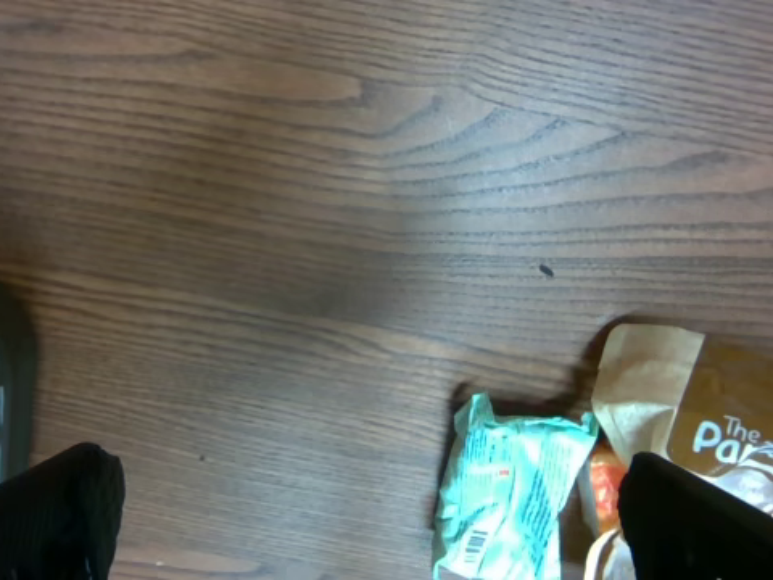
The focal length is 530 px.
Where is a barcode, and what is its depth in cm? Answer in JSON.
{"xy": [472, 550], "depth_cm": 28.7}
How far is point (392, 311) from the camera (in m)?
0.281
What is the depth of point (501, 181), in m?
0.264
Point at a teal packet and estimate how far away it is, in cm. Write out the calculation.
Location: (519, 456)
Opposite edges: (443, 483), (563, 505)
Apparent size = sqrt((563 - 443)**2 + (505 - 483)**2) = 122 px
Real size ~ 6.3 cm
Distance from the camera = focal length * real size / apparent size = 530 * 6.3 / 122 = 27.4 cm
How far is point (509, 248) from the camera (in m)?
0.272
